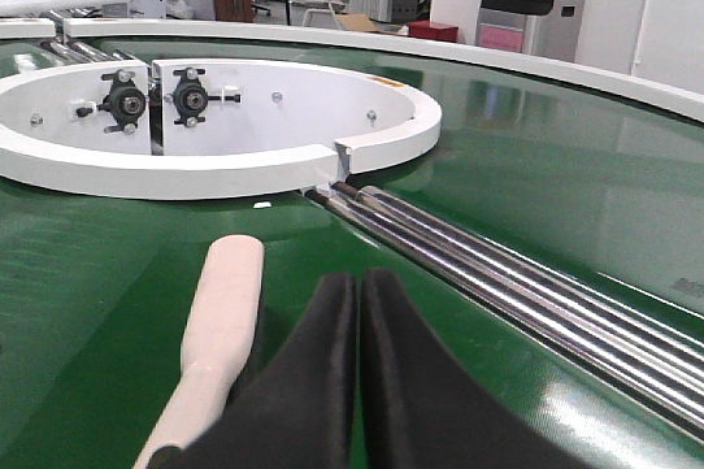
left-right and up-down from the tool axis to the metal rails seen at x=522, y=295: Right: 135 mm, down: 215 mm.
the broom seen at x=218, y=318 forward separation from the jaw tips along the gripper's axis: 191 mm.
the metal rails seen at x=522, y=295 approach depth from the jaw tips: 329 mm.
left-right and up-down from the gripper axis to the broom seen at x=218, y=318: Left: 72 mm, down: 136 mm.
